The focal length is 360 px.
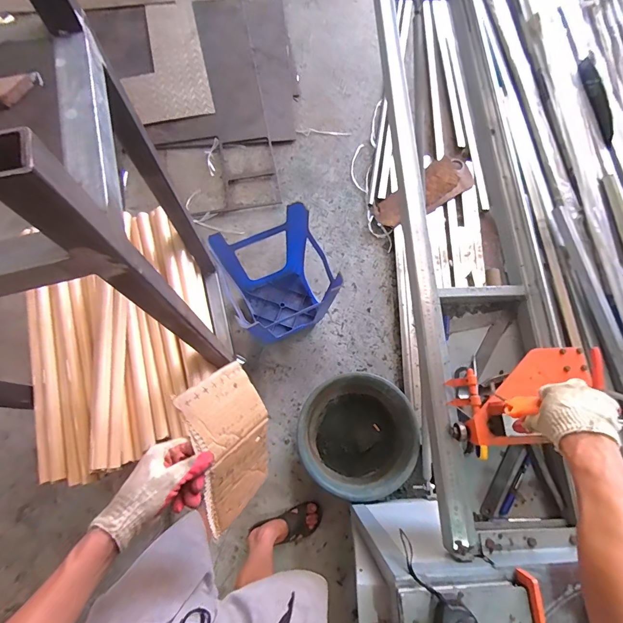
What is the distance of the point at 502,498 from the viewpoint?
0.735 m

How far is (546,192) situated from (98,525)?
5.822 feet

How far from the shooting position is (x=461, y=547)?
661 mm

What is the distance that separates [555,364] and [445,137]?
136.0 cm

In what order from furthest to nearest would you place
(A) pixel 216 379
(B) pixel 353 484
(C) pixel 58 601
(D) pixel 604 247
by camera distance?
(D) pixel 604 247
(B) pixel 353 484
(A) pixel 216 379
(C) pixel 58 601

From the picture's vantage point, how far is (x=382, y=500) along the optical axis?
1.152 m

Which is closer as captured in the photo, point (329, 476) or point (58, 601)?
point (58, 601)

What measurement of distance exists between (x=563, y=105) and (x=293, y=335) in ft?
5.091

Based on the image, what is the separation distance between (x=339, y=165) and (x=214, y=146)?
1.915ft

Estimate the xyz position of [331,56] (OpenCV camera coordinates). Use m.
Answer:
(0.104, -1.300, 1.820)

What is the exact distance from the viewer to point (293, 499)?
49.56 inches

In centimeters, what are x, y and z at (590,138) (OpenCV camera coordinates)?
(116.5, -72.2, 149.7)

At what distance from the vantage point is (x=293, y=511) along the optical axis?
1214 mm

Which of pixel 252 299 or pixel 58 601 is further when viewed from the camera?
pixel 252 299

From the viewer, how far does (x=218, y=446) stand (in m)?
0.539

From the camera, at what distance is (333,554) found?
3.950 feet

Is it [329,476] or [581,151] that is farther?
[581,151]

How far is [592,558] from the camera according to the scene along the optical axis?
31.6 cm

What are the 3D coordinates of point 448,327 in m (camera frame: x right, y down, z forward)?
(0.319, 0.036, 0.831)

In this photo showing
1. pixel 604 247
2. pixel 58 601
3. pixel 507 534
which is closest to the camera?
pixel 58 601

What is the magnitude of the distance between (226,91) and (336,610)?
217.0cm

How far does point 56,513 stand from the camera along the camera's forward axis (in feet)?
4.112

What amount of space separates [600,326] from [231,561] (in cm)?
153.2
